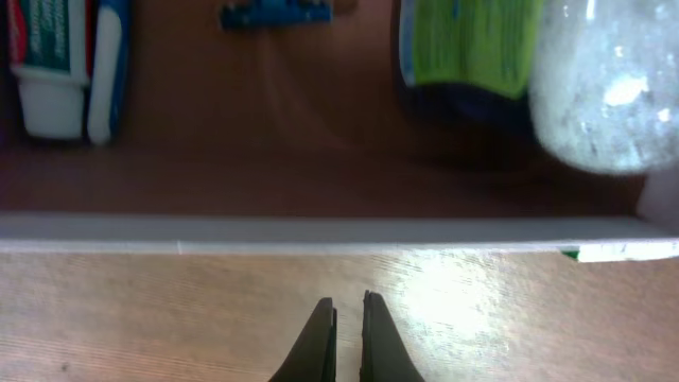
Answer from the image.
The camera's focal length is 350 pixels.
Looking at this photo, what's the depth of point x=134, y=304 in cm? 16.9 centimetres
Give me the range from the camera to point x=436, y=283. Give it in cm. 18.5 centimetres
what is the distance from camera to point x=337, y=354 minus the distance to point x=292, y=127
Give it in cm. 4.2 centimetres
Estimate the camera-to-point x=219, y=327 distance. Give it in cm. 17.9 centimetres
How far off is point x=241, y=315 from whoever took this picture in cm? 17.8 centimetres
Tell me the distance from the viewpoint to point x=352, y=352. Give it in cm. 19.3 centimetres
